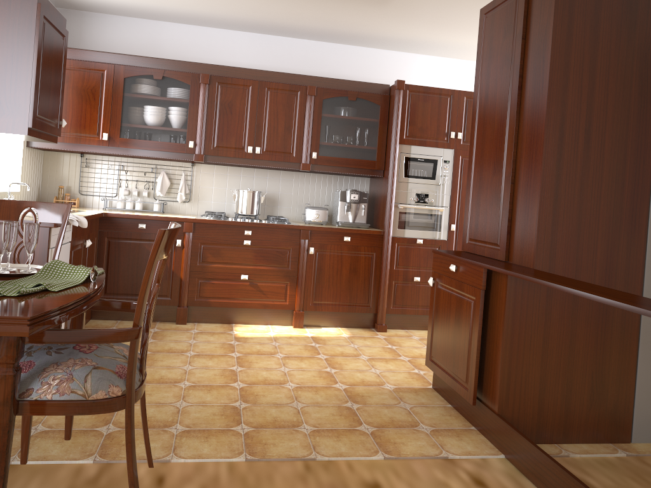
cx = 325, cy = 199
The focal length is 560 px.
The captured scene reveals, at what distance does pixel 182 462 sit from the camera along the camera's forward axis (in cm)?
216

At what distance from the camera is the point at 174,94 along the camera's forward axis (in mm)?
4388

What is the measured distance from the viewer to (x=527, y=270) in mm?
2447

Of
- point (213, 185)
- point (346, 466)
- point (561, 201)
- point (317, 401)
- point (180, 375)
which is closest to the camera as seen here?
point (346, 466)

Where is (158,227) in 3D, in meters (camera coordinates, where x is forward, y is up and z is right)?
(4.26, -0.22, -1.27)

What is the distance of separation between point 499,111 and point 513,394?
4.58 ft

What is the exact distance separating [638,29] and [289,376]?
8.34ft

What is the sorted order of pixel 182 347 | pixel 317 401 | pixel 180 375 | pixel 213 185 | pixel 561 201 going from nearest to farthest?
pixel 561 201 → pixel 317 401 → pixel 180 375 → pixel 182 347 → pixel 213 185

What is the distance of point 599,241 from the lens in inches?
102

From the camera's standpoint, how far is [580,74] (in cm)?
256

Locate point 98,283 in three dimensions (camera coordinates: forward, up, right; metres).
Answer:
(1.61, -0.24, -0.65)

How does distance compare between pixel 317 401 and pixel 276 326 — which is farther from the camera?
pixel 276 326

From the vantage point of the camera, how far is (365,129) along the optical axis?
468 centimetres

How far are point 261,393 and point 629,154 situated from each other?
7.09ft

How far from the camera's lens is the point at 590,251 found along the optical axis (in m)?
2.59

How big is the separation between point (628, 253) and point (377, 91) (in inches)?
101

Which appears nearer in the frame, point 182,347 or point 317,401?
point 317,401

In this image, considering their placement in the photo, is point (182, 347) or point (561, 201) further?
point (182, 347)

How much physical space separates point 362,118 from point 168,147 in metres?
1.58

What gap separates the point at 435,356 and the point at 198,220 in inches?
82.5

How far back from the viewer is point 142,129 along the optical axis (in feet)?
14.3

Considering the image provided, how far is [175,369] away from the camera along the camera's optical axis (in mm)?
3217

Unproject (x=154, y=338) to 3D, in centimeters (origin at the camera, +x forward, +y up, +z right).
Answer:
(382, -95, -116)
